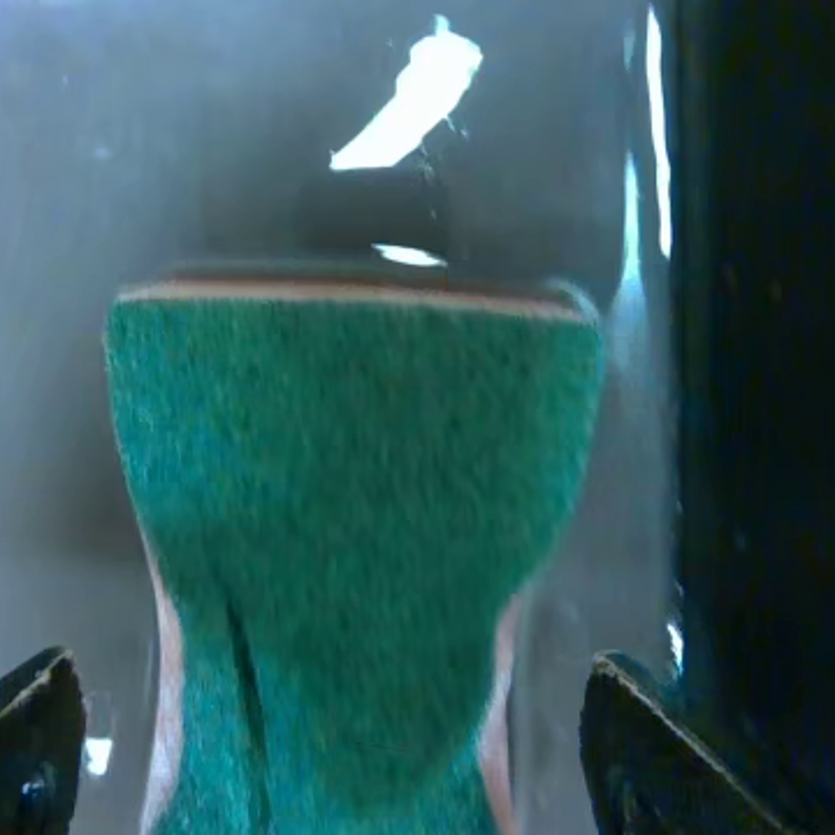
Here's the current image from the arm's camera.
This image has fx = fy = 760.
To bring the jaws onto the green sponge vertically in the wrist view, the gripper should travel 3.8 centimeters up.
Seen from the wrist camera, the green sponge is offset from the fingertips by 0.3 centimeters right.
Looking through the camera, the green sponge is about 7.8 centimeters away.
